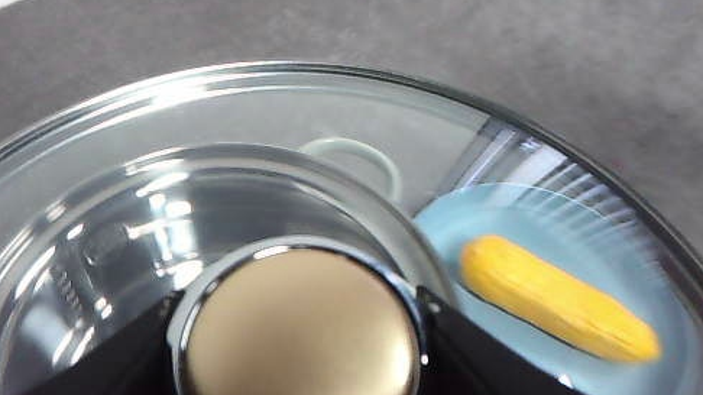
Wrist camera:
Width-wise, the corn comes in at 4 centimetres.
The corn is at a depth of 46 centimetres.
